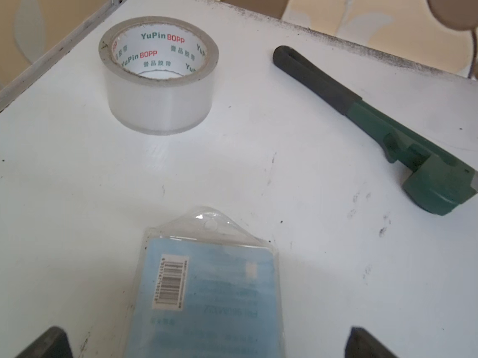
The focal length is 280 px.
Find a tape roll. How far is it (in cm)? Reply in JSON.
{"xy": [159, 56], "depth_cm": 27.4}
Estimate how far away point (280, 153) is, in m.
0.243
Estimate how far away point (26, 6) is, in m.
0.281
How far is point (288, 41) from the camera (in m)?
0.357
